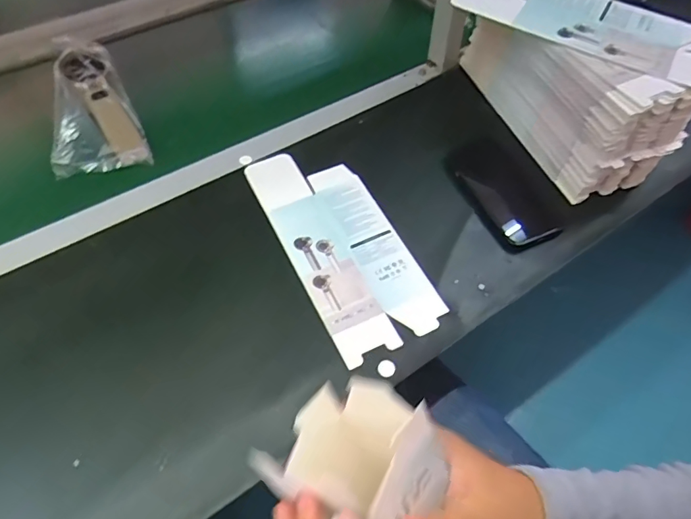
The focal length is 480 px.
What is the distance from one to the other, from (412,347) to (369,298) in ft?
0.209

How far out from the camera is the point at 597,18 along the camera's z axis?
19.53 inches

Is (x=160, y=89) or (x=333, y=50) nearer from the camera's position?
(x=333, y=50)

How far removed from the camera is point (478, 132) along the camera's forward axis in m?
0.604

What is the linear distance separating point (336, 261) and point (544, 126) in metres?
0.292

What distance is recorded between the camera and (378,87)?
2.151ft

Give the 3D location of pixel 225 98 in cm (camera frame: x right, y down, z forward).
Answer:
(-33.4, -44.8, 133.1)

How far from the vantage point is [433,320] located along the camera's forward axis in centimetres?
46.3

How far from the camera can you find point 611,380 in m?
1.637

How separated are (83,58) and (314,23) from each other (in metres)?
0.614

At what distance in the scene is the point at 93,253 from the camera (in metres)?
0.485

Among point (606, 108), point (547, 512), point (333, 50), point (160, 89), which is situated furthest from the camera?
point (160, 89)

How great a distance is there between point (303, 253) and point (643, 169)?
0.391 meters

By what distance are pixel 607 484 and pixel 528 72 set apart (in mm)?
432

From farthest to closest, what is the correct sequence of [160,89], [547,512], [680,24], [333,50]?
1. [160,89]
2. [333,50]
3. [680,24]
4. [547,512]

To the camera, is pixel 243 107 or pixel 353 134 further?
pixel 243 107

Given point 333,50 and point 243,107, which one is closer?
point 333,50

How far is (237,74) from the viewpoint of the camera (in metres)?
1.272

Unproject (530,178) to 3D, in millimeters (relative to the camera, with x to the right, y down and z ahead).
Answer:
(226, -99, 582)

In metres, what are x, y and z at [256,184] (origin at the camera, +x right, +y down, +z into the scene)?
(-0.102, -0.085, 0.545)

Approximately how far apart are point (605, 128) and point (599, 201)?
0.113 m

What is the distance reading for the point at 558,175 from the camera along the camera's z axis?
556 mm

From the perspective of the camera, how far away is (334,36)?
1.045 m
